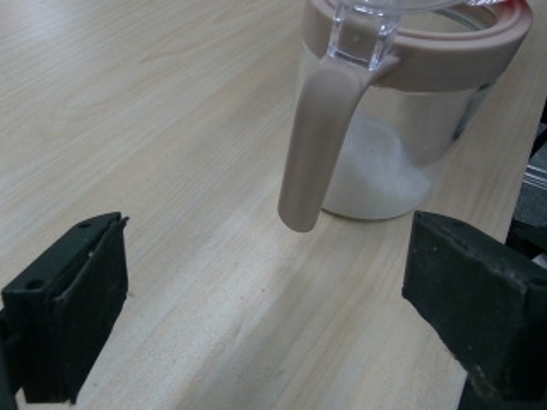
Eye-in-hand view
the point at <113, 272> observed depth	8.5 cm
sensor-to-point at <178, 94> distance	24.9 cm
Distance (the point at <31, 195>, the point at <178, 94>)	11.5 cm
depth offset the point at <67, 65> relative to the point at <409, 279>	16.2 cm
